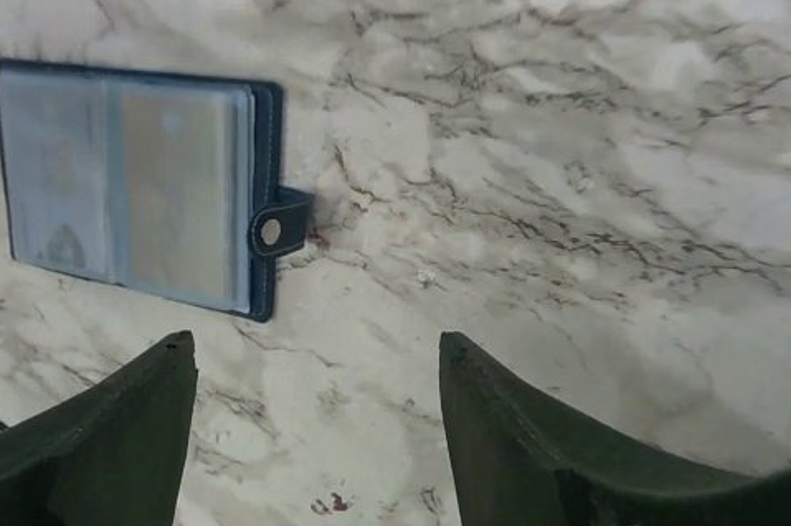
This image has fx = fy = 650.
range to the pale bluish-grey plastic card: 11.3 inches
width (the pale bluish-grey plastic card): 3.7 inches
